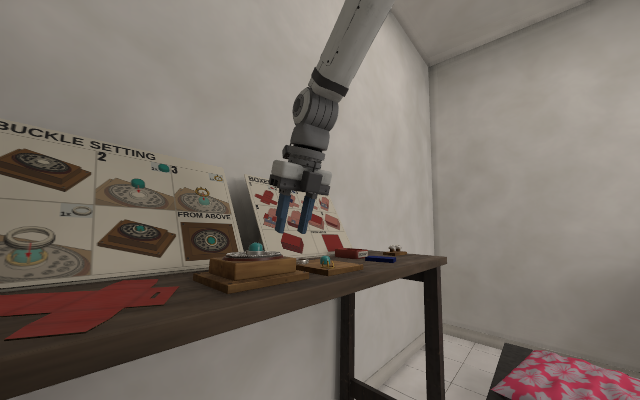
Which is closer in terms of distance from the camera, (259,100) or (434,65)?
(259,100)

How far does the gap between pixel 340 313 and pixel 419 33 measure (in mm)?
2324

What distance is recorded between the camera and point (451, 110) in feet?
7.63

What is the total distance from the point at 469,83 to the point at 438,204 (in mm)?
1153

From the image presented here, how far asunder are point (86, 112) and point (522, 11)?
109.14 inches

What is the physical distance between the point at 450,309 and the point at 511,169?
1.30 meters

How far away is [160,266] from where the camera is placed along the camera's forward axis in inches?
17.88

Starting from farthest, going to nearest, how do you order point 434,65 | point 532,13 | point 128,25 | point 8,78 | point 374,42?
1. point 434,65
2. point 532,13
3. point 374,42
4. point 128,25
5. point 8,78

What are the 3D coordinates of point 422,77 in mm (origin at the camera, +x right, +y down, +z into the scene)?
(1000, -1195, 2364)

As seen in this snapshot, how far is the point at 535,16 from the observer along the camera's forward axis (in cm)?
190.8

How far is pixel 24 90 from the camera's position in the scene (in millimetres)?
487

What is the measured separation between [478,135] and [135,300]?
8.426ft

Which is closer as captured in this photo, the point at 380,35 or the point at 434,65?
the point at 380,35

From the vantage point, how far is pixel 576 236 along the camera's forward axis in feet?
5.54

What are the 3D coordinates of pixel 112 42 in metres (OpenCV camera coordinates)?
(-0.510, -0.387, 0.596)

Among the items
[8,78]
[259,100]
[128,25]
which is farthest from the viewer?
[259,100]

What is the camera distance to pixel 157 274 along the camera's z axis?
1.467 ft

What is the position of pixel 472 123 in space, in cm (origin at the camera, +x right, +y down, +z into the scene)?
(138.0, -69.2, 219.3)

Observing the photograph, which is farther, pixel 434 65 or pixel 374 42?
pixel 434 65

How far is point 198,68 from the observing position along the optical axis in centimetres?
74.9

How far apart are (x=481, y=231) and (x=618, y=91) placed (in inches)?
49.54

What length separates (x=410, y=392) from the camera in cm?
135.7

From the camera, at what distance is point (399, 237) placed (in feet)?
5.72
